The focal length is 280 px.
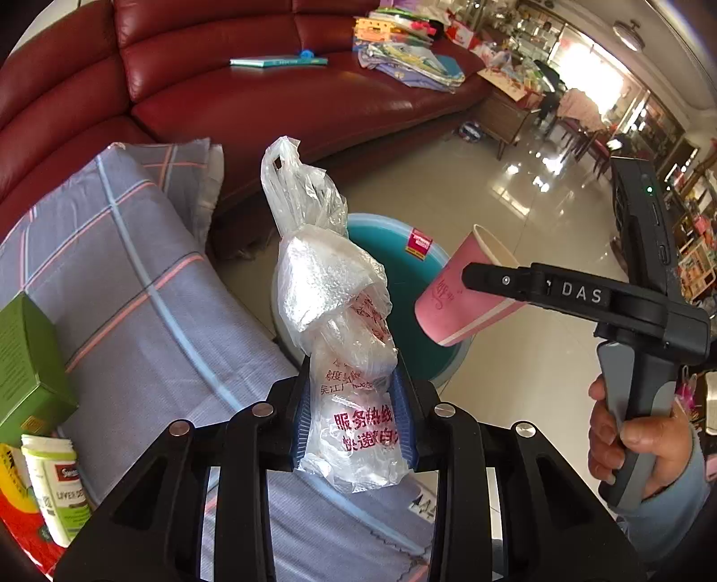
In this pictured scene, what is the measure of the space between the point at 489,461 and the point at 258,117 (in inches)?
25.08

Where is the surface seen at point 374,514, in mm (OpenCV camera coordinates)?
(17, 157, 147)

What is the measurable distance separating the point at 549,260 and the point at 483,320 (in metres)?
1.326

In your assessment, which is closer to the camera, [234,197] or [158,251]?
[158,251]

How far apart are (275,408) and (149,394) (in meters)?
0.156

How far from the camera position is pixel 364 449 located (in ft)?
0.303

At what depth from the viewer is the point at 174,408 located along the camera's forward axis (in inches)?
6.12

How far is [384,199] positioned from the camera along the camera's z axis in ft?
3.388

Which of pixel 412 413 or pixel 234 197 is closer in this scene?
pixel 412 413

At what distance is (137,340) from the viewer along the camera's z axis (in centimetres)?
17.1

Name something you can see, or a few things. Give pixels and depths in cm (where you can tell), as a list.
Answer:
- teal bin [403, 286]: 42.2 cm
- teal book [278, 61]: 61.4 cm
- white supplement bottle [58, 483]
- pink paper cup [466, 291]: 18.0 cm
- red-yellow packet [18, 515]
- green box [26, 357]

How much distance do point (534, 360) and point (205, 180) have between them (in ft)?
3.564

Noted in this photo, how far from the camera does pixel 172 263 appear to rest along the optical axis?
0.683 ft

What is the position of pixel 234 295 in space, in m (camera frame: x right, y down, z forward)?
(-0.322, 0.012, 0.723)

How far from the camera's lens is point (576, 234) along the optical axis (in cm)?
136.8

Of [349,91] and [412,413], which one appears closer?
[412,413]

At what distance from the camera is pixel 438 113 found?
2.974 feet

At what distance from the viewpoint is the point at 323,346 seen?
10.4 cm
